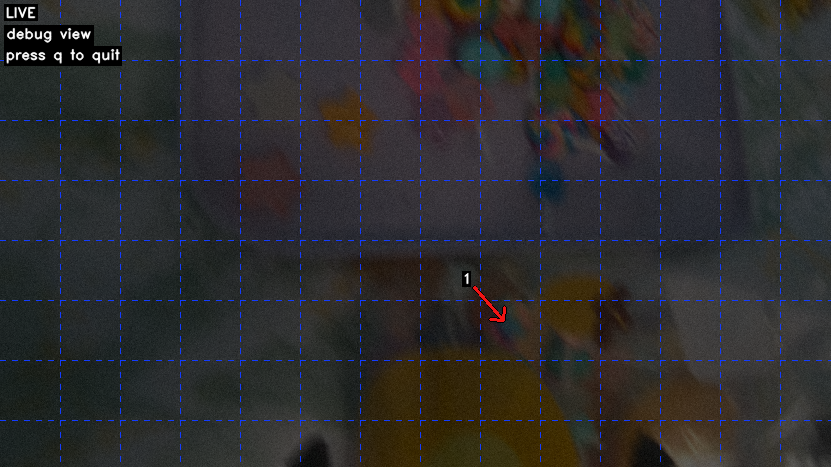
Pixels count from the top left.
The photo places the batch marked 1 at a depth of sixteen centimetres.
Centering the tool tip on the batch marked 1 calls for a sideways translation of one centimetre right.
